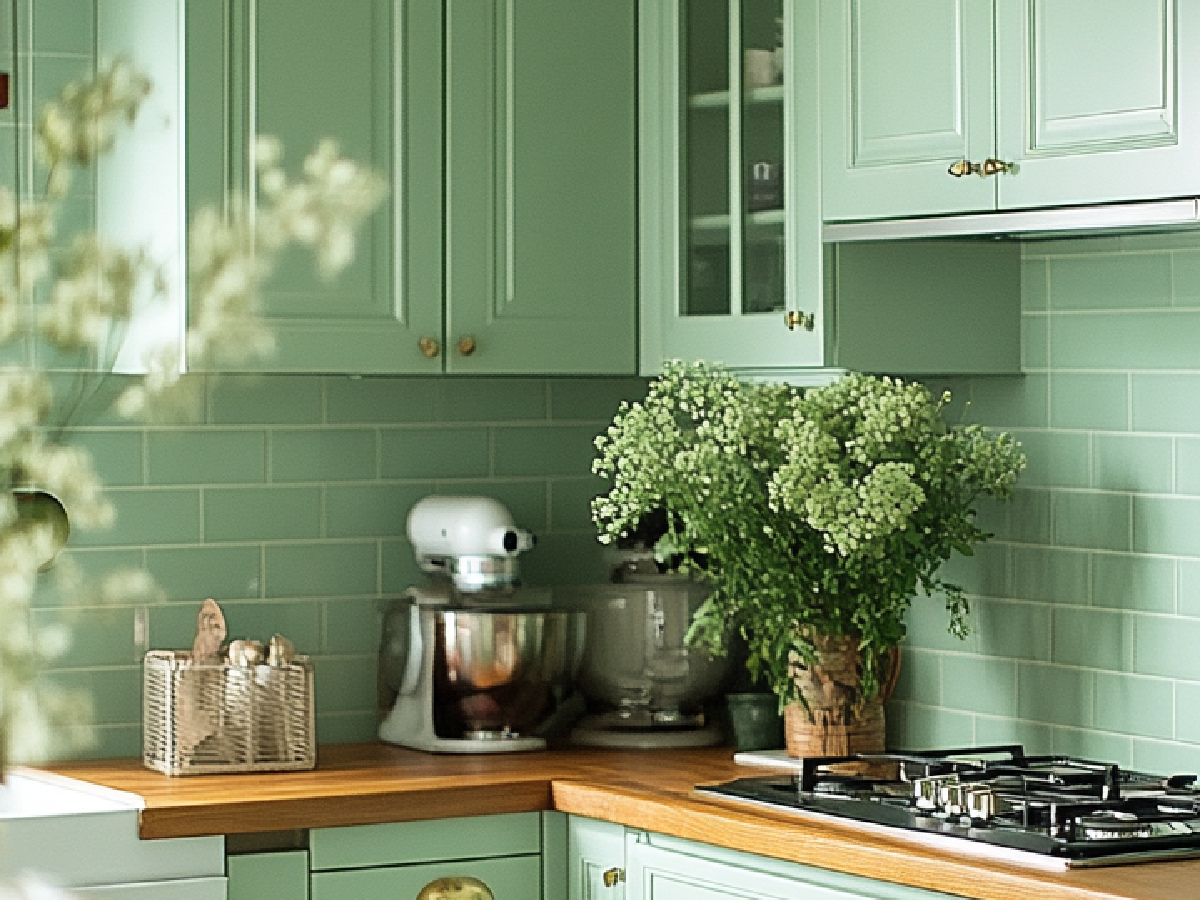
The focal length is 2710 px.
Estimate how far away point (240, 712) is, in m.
4.004
